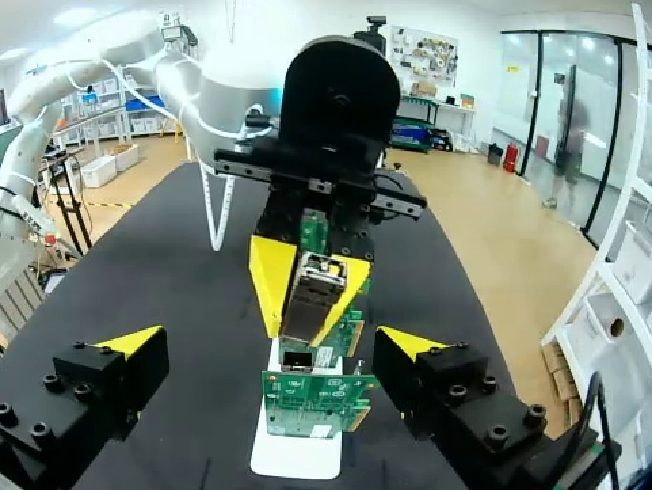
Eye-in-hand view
The spot at pixel (418, 416): less than 0.11 m from camera? True or false?
True.

Say how far the spot at pixel (399, 18) is from the spot at pixel (190, 428). Report lengths in m. Tell me briefly.
It's about 4.88 m.

Quick check: how far is the spot at pixel (435, 8) from the spot at pixel (416, 185) (m)? Tell me briefly.
About 3.20 m.

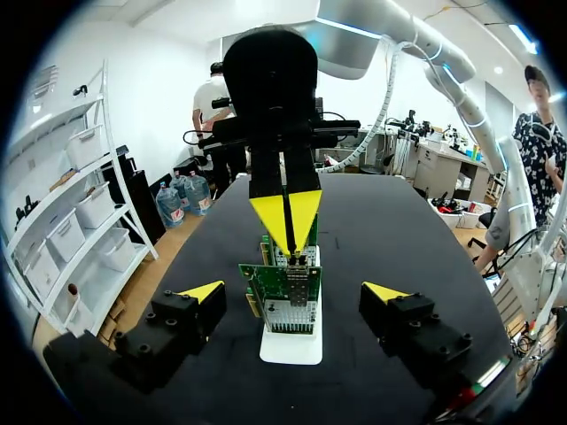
The spot at pixel (182, 81): less than 1.3 m from camera? True or false?
False.

Say how far the spot at pixel (397, 161) is from the spot at pixel (339, 101). Report lengths in m. Tell me briefly.
It's about 1.28 m.

Quick check: how far is the spot at pixel (185, 118) from the spot at pixel (182, 81) (m)? Tell me briefly.
About 0.61 m.

